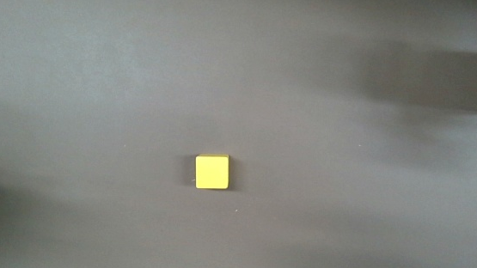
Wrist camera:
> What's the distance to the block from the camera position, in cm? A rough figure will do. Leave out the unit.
54
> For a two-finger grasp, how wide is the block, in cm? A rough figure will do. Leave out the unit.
6
